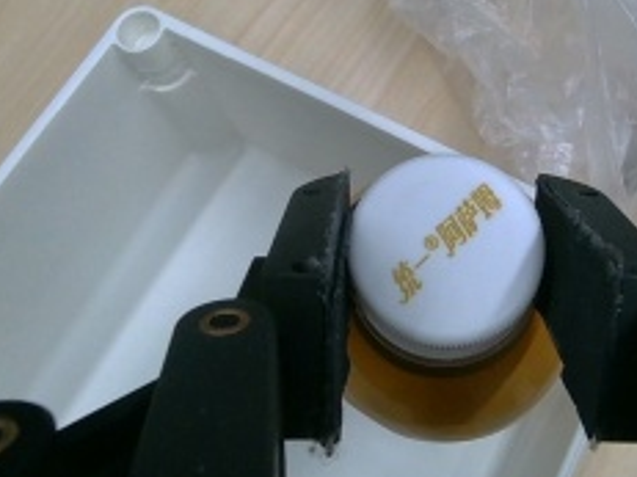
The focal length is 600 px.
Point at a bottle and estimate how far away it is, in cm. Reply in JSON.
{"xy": [450, 346], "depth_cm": 8.6}
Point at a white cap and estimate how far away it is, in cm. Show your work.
Location: (445, 227)
Opposite edges: (446, 155), (446, 362)
Apparent size = 362 - 155 = 207 px
Physical size ≈ 3.2 cm
Depth = focal length × physical size / apparent size = 600 × 3.2 / 207 = 9.3 cm
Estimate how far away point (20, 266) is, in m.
0.22
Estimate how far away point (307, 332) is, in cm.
7.4
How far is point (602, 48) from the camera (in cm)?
21.6
